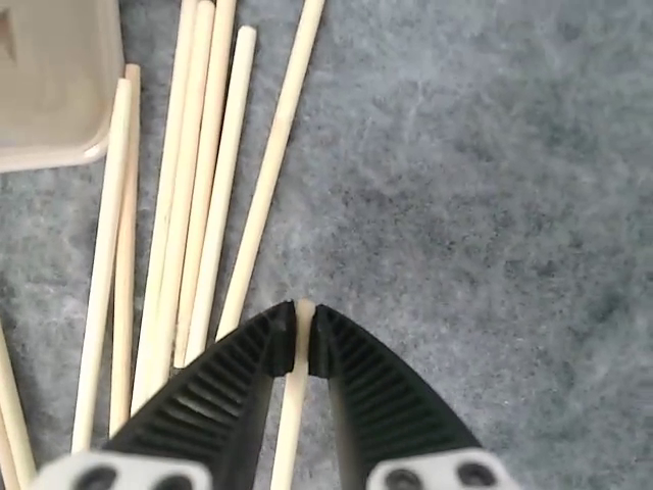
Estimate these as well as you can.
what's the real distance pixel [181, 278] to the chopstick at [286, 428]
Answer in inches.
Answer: Best guess: 2.3 inches.
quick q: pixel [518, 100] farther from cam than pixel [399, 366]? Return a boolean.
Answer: True
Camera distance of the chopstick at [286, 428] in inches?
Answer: Roughly 5.8 inches.
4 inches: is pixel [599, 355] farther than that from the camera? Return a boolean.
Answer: True
